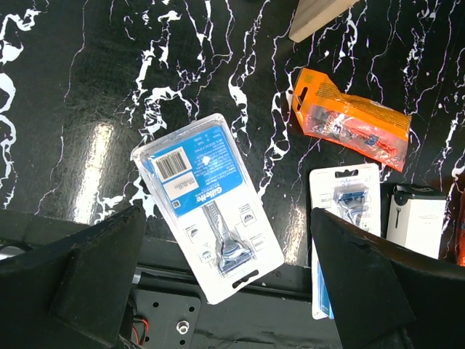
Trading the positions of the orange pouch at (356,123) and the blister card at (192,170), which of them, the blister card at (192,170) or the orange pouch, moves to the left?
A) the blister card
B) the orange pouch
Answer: B
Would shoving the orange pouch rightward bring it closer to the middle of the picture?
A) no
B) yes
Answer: A
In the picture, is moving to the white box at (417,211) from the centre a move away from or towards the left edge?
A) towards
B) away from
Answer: B
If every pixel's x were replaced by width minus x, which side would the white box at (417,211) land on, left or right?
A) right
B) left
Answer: B
